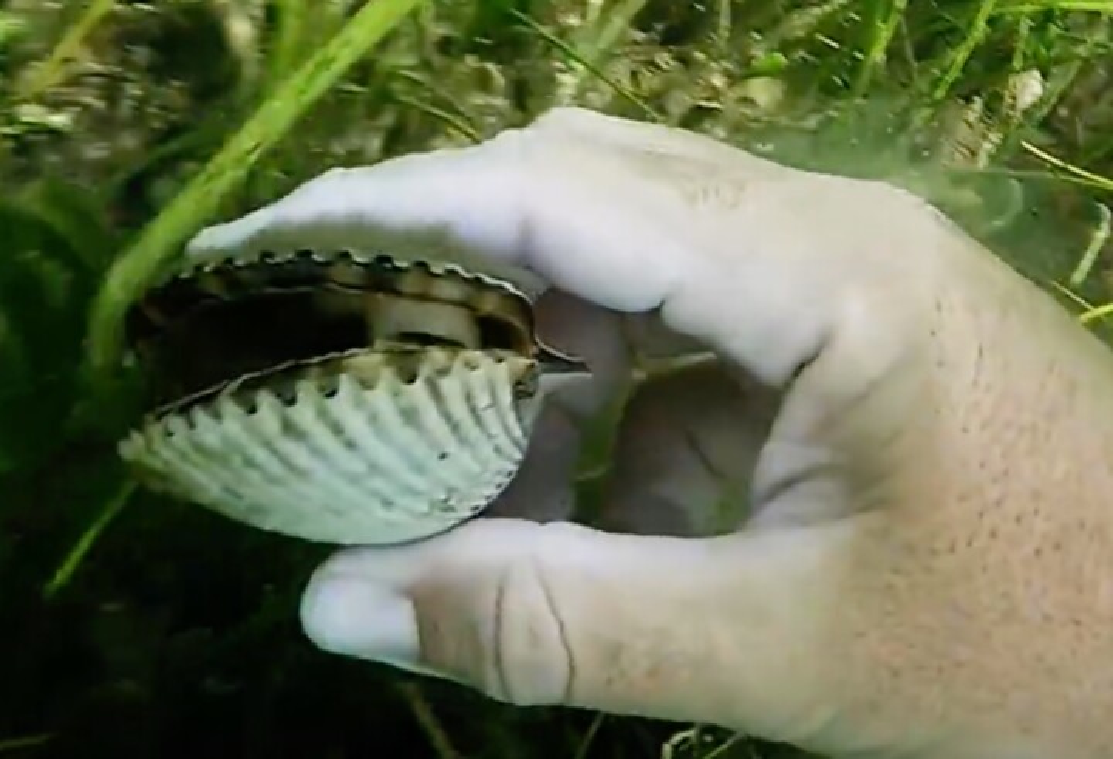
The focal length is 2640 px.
Operator: Which is the more distant of point (456, 381) and point (951, 176)?
Robot: point (951, 176)
Operator: How far does the camera sit from the scallop? (in cm) Leave out the unit.
Robot: 34.0
Operator: how far apart the scallop at (337, 390) and point (506, 365)
(in cm) Leave out the unit.
Robot: 2.6
Operator: Depth estimate for point (410, 422), please. (in cm) Leave out the unit.
Robot: 34.7
Operator: Estimate how far from the lens point (506, 365) is. (in cm) Leave out the unit.
Robot: 35.5
